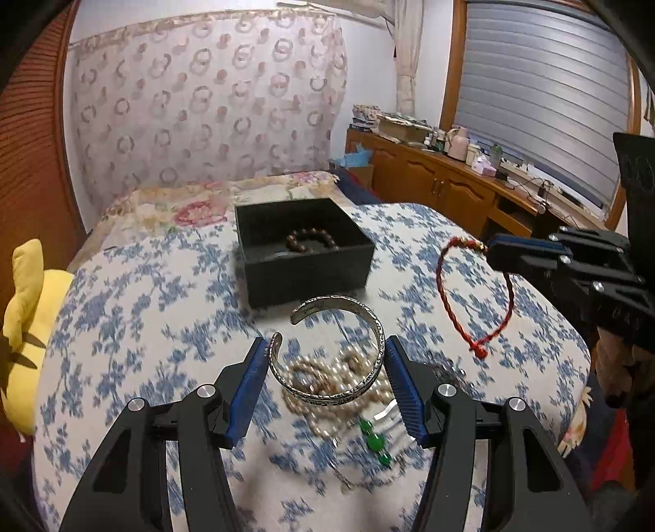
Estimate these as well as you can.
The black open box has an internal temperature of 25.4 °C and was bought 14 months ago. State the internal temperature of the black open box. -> 25.4 °C
Tell me how far into the scene the spot at (143,327) sits, measured from the camera. Measure in cm. Digits only. -> 20.1
Tell me how far into the scene the point at (349,90) sits, measured from the camera. Measure in cm. Digits only. -> 181.7
Give me the range from the camera to the point at (293,484). Measure in cm. Digits only. -> 12.2
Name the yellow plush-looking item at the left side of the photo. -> A stuffed toy or cushion
Between the point at (422,121) and the point at (319,379), which is nearer the lens? -> point at (319,379)
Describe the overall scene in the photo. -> A robot gripper reaches over a table covered with a floral cloth, where jewelry and an open box are laid out. Another gripper at the right holds a braided loop. Behind the table are a patterned curtain, a wooden cabinet with assorted items on top, and a window with a closed shade.
